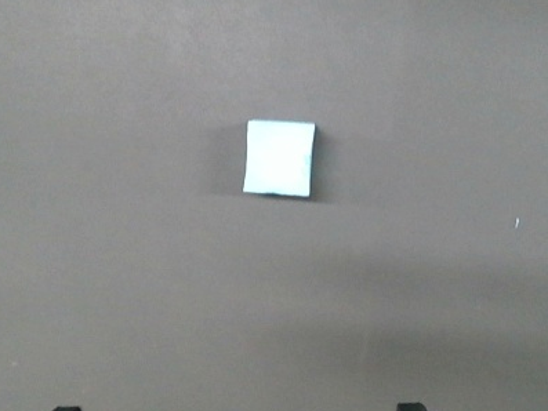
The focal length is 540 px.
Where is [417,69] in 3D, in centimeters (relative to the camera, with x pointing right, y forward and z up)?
(13.4, 50.6, 12.6)

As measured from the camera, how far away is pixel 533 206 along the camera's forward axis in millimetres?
516

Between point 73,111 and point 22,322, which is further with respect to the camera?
point 22,322

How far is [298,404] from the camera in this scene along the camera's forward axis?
56.2cm

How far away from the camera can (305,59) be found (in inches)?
20.15

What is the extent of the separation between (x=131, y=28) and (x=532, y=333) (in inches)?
19.59

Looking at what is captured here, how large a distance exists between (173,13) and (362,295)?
0.33 meters

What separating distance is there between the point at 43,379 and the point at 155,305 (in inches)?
6.22

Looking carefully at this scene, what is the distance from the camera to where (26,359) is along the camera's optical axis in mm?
576

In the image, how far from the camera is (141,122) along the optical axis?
0.53m

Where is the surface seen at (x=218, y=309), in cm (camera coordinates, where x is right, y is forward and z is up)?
(-5.7, 55.3, -10.9)

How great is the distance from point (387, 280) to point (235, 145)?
203mm

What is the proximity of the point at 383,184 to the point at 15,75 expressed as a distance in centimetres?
37.6

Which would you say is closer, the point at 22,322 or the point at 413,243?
the point at 413,243

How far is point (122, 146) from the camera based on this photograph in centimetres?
53.6

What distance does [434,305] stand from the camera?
0.54 meters

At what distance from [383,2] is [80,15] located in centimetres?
28.5

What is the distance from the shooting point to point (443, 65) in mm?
504

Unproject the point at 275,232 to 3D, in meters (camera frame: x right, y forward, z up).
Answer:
(0.001, 0.538, -0.027)

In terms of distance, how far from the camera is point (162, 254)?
54.9cm
